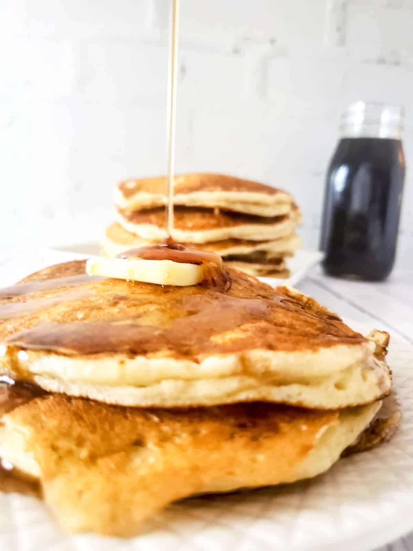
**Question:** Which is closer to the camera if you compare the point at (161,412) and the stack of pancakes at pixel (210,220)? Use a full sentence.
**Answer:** Between the point at (161,412) and the stack of pancakes at pixel (210,220), the lens is nearest to the point at (161,412).

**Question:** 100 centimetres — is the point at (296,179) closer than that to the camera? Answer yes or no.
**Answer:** yes

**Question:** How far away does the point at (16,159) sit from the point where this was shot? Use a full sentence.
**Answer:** Judging by eye, the point at (16,159) is 56.7 centimetres from the camera.

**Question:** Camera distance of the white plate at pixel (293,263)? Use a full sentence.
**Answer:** The picture puts the white plate at pixel (293,263) at a depth of 47.2 centimetres.

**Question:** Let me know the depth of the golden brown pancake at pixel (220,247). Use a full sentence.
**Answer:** Seen from the camera, the golden brown pancake at pixel (220,247) lies at a depth of 42.6 centimetres.

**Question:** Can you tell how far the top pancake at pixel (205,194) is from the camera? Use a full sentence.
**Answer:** The top pancake at pixel (205,194) sits 43.7 centimetres from the camera.

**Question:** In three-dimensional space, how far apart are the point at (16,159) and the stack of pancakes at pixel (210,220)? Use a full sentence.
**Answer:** The distance from the point at (16,159) to the stack of pancakes at pixel (210,220) is 20.0 centimetres.

